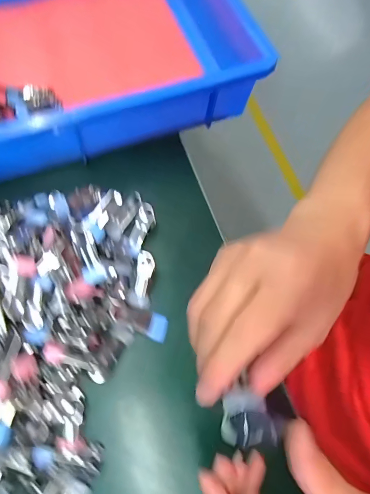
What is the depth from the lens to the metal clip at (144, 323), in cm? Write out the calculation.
Opposite edges: (115, 309), (166, 333)
True span across the line of sight ~ 5.3 cm
Span in pixels = sqrt((166 - 115)**2 + (333 - 309)**2) = 56 px
Focal length ~ 340 px
Depth = focal length * true span / span in pixels = 340 * 5.3 / 56 = 32.2 cm
